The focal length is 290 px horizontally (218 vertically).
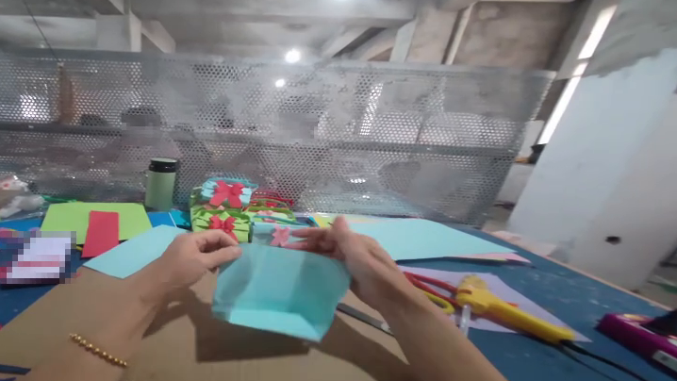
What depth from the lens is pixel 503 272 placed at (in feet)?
2.303

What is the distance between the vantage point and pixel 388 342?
1.242 ft

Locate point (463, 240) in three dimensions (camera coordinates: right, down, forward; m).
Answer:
(0.252, 0.147, 0.809)

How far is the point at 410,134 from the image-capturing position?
853mm

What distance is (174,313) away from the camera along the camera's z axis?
1.026 ft

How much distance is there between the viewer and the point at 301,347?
325 millimetres

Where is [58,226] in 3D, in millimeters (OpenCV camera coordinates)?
(-531, 96, 426)

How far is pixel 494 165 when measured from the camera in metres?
0.962

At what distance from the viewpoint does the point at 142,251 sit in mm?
435

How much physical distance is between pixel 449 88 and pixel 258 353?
80.6cm

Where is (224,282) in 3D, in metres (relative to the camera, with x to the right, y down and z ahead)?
(-0.124, 0.141, 0.317)

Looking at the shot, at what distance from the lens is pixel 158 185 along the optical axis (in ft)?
2.016

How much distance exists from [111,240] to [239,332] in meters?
0.335

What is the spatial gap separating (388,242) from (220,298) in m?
0.482

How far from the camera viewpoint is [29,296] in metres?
0.267
